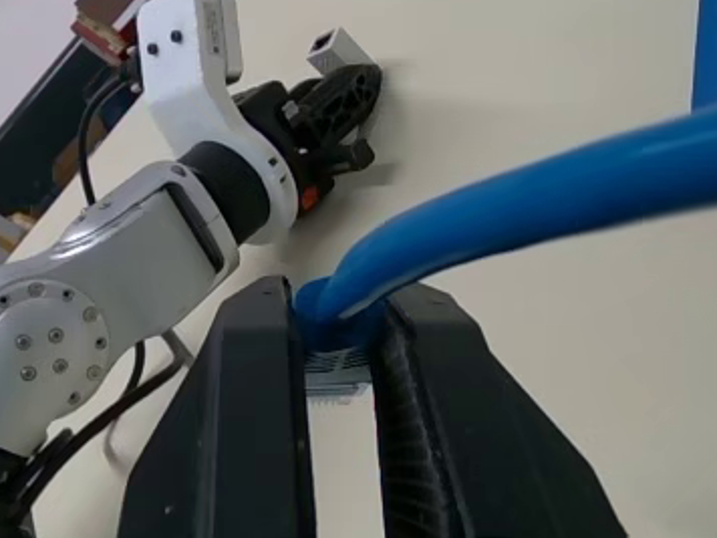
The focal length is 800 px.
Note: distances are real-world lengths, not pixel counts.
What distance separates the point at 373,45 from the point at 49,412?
0.851 ft

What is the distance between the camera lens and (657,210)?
61 millimetres

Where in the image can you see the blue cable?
[579, 178]

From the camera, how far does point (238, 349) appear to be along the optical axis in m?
0.076

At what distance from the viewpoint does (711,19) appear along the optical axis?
0.174 metres

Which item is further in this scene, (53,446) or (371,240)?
(53,446)

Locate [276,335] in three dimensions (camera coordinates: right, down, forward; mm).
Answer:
(-8, 7, 78)

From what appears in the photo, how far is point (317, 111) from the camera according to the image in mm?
363

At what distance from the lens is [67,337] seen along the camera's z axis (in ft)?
0.908

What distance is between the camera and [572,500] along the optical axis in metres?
0.067

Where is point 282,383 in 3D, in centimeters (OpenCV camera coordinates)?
(-0.7, 1.0, 7.2)

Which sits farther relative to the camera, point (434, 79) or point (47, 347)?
point (434, 79)

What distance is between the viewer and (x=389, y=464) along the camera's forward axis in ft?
0.255

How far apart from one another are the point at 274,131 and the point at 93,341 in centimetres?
12.3

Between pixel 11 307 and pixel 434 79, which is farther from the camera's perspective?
pixel 434 79

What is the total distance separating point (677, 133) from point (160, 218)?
261mm

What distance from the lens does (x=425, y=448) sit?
0.225ft
